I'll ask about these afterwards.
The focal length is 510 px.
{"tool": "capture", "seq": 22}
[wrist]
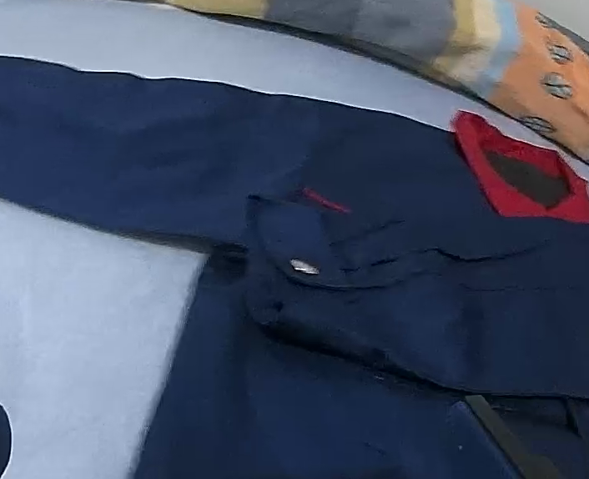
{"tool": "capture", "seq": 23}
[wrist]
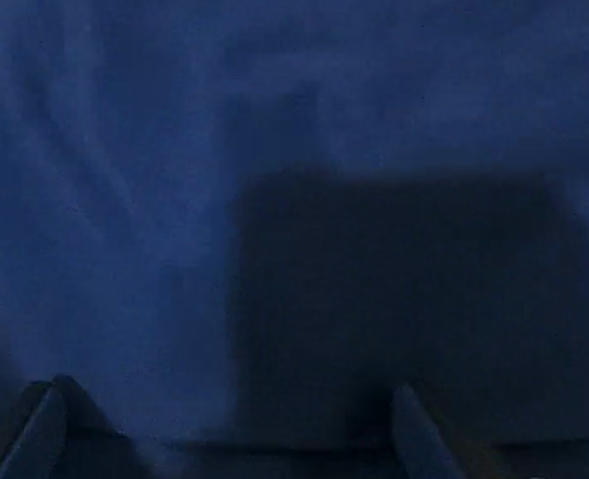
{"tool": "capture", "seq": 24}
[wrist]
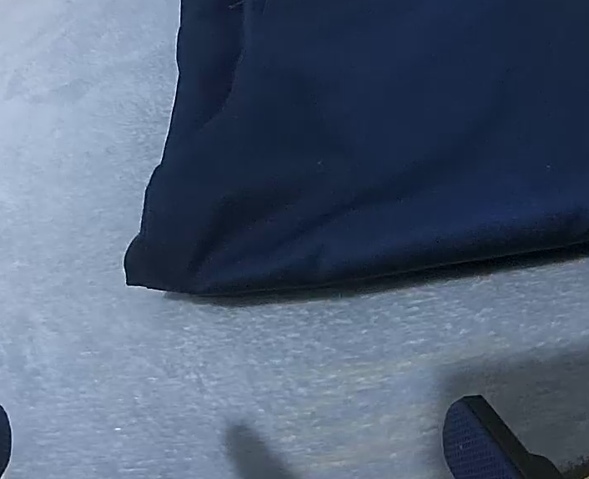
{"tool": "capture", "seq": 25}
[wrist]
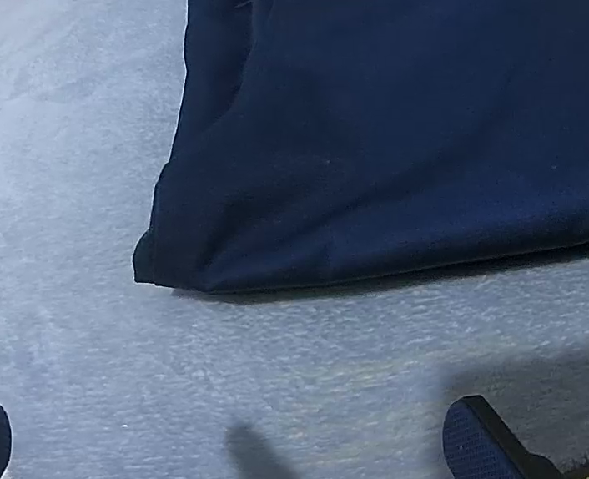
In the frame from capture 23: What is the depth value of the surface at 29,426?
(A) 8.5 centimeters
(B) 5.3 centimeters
A

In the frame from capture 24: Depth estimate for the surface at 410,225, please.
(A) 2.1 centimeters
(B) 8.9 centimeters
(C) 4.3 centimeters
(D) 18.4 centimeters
D

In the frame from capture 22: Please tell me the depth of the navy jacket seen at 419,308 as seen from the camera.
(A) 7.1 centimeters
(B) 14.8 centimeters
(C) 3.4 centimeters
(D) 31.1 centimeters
D

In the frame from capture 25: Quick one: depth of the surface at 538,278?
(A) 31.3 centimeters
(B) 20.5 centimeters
B

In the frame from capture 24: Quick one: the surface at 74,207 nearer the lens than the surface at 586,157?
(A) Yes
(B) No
B

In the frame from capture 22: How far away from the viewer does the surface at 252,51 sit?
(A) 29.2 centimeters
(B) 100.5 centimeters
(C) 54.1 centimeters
C

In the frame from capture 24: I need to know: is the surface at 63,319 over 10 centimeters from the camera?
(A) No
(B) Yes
B

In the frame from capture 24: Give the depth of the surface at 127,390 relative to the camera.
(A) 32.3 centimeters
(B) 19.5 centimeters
B

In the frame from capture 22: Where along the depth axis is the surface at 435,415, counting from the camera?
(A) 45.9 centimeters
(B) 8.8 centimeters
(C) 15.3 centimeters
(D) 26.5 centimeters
D

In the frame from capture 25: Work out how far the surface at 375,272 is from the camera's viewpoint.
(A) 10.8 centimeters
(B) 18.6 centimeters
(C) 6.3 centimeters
B

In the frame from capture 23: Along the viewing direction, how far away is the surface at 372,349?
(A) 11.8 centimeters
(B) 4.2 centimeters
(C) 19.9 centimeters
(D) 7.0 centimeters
A

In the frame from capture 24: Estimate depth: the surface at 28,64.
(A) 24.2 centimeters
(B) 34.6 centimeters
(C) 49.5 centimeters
B

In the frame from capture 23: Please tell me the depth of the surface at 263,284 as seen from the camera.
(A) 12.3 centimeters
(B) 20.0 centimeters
A

